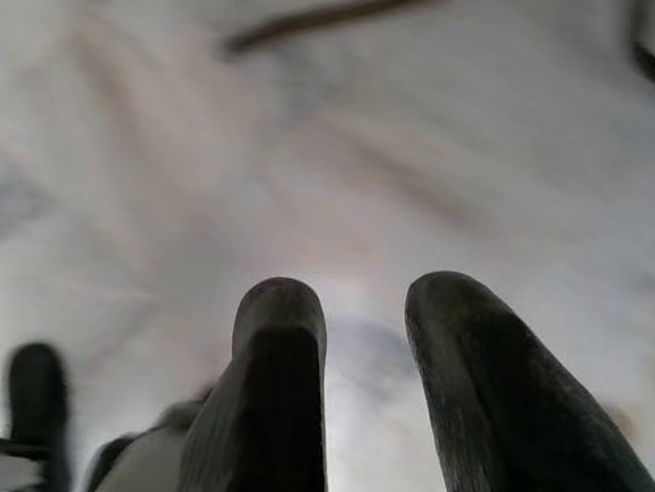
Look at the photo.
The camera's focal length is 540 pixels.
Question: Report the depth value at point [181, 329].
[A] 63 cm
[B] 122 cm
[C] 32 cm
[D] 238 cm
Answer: [A] 63 cm

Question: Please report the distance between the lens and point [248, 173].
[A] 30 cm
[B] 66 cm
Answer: [B] 66 cm

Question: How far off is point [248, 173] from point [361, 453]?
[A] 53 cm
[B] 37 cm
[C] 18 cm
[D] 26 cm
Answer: [B] 37 cm

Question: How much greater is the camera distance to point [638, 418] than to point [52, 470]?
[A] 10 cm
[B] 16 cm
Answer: [B] 16 cm

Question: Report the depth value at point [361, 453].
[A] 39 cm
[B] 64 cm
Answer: [B] 64 cm

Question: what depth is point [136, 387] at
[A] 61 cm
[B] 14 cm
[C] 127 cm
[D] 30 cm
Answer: [A] 61 cm

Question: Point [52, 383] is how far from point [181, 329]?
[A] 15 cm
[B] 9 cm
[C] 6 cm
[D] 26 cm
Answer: [A] 15 cm

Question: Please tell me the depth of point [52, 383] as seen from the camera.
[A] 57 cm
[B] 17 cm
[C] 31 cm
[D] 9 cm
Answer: [A] 57 cm

